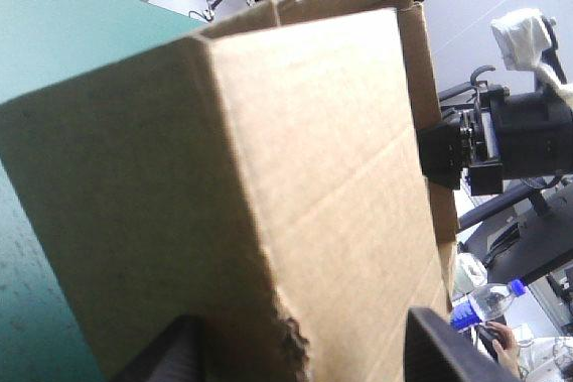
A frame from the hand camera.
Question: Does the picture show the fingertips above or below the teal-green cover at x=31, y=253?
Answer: The fingertips appear below the teal-green cover at x=31, y=253 in the picture.

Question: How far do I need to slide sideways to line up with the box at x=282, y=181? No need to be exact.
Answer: Looks like 5 mm to the left.

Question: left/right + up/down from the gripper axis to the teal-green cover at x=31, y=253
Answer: It's 184 mm to the left and 75 mm down in the gripper's frame.

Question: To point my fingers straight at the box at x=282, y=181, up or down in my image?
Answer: The gripper should go up.

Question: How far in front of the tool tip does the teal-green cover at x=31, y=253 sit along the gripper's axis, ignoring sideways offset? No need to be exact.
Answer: The teal-green cover at x=31, y=253: 217 mm.

